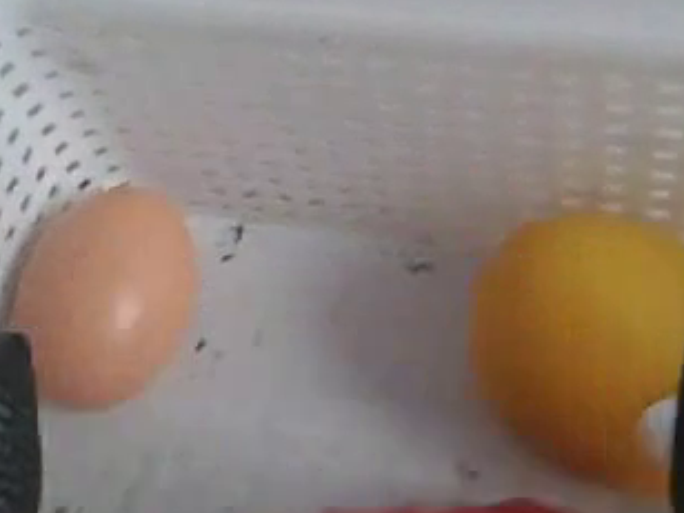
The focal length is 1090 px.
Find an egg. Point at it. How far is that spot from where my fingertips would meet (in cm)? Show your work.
Where the fingertips would meet: pixel (367, 415), depth ~ 12.0 cm
Egg: pixel (107, 283), depth ~ 25.7 cm
Ahead = object depth - fingertip depth = 25.7 - 12.0 = 13.7 cm
Right of the fingertips ~ -5.9 cm
Down from the fingertips ~ 0.7 cm
Distance = sqrt(ahead**2 + right**2 + down**2) = sqrt(13.7**2 + (-5.9)**2 + 0.7**2) = 14.9 cm
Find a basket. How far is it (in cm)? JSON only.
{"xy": [349, 156], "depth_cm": 26.7}
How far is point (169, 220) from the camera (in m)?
0.273
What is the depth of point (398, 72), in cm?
23.5
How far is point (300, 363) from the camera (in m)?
0.277
